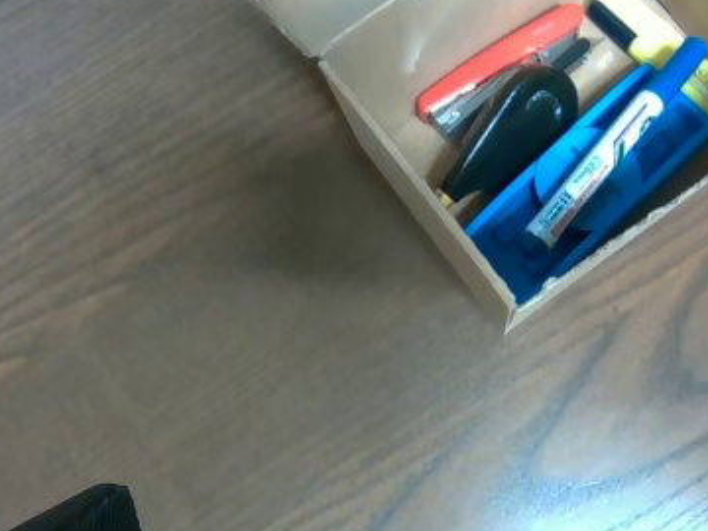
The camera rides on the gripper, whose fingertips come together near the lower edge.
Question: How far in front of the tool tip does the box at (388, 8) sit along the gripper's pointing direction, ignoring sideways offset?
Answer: About 0.223 m

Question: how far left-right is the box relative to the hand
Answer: Left by 0.016 m

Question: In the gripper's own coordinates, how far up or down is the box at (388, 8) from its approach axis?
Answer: Up by 0.063 m

